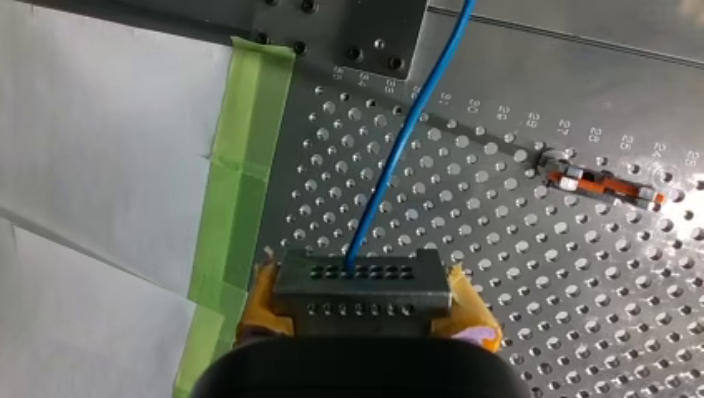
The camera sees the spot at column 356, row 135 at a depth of 36.6 cm.
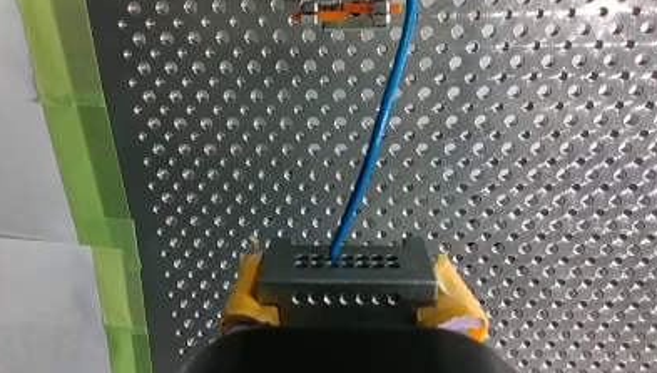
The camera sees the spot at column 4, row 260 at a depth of 44.8 cm.
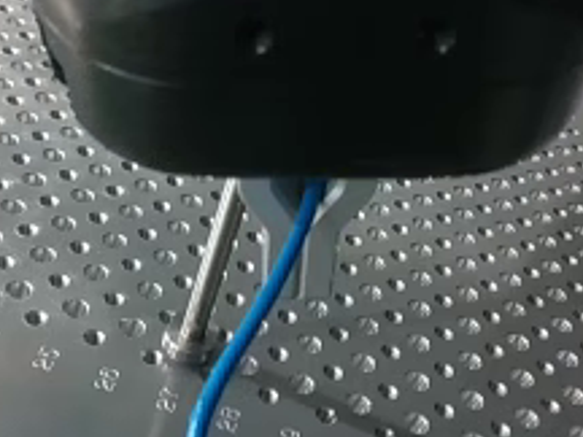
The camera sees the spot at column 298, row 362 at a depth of 28.1 cm.
